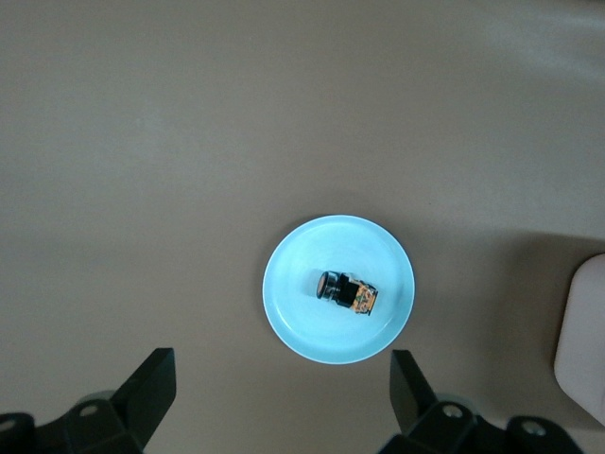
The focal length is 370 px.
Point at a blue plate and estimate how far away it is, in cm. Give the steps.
Pixel: (324, 331)
Endpoints: (263, 289), (413, 289)
Span in pixels = 413 − 263 = 150 px
Physical span ≈ 18.5 cm
Depth = focal length × physical span ÷ span in pixels = 370 × 18.5 ÷ 150 = 45.6 cm
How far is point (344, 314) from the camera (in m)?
0.47
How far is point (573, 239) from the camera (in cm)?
47.0
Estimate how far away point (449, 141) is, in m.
0.45
